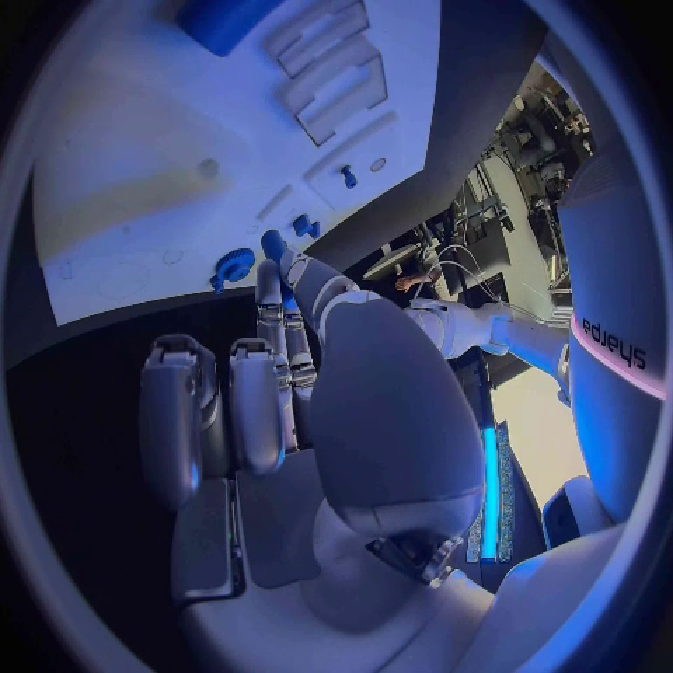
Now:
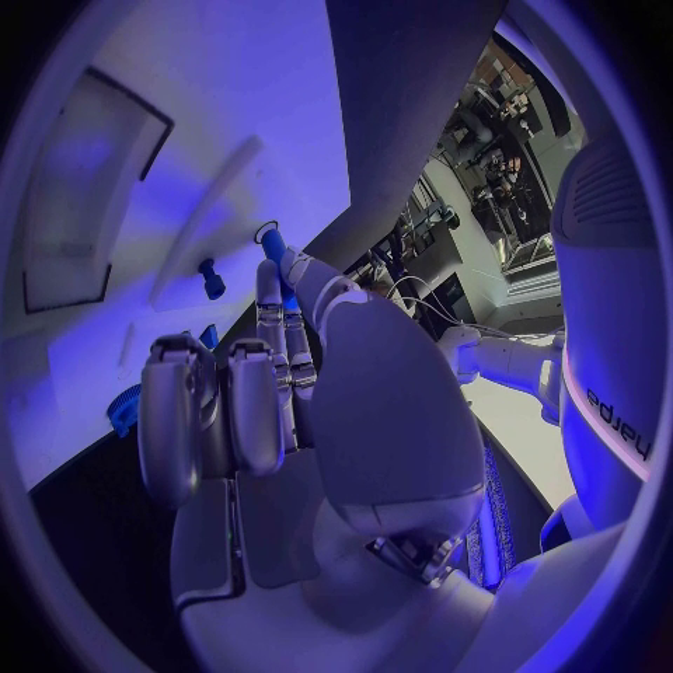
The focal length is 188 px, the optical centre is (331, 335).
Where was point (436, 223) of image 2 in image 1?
[490, 219]
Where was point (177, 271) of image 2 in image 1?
[333, 164]
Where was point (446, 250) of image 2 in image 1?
[496, 248]
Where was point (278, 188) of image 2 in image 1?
[393, 142]
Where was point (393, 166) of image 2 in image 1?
[456, 149]
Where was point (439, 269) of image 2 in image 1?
[487, 265]
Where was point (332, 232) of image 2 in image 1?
[407, 188]
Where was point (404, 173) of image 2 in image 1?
[464, 157]
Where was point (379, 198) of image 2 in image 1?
[443, 172]
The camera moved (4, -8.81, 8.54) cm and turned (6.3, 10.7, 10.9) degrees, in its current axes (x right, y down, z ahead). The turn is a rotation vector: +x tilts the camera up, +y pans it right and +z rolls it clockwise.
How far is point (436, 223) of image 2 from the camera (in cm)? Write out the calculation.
In image 1: (490, 219)
Lens distortion: too large to triangulate
Depth ≈ 117.9 cm
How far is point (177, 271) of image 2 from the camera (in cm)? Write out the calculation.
In image 1: (333, 164)
Lens distortion: too large to triangulate
Depth ≈ 9.1 cm
